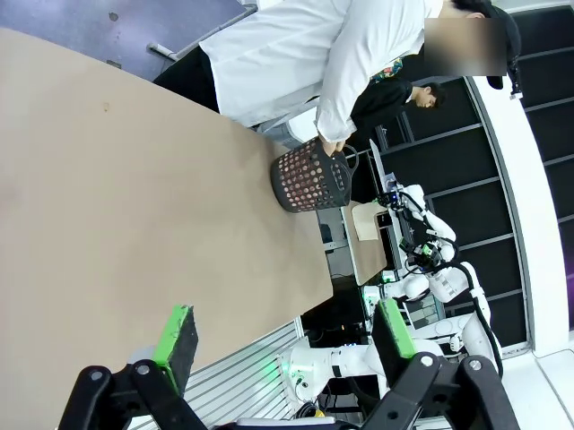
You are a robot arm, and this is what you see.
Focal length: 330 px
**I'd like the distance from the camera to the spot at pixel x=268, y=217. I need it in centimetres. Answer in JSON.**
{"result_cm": 95.1}

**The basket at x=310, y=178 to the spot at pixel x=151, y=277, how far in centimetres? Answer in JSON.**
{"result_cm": 56.3}

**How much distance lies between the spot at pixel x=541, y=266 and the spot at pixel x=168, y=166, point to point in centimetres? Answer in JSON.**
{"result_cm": 468.1}

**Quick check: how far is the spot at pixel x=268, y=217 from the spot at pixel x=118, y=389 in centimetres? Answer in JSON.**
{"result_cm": 86.1}

